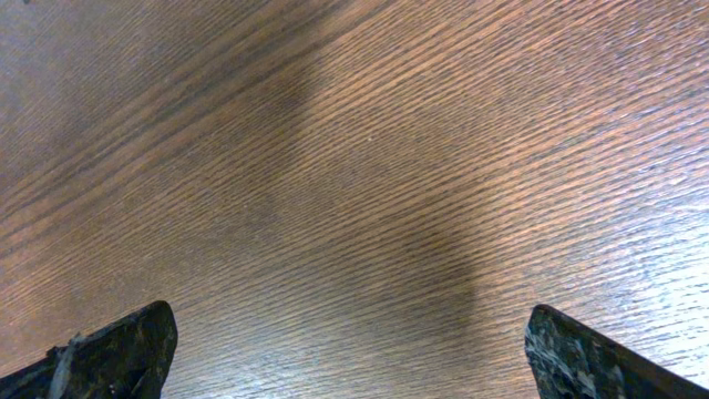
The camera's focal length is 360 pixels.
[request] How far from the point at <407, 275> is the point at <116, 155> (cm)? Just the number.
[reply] 16.2
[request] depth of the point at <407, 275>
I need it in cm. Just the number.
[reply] 13.3
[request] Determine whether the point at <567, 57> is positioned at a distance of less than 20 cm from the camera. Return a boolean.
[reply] true
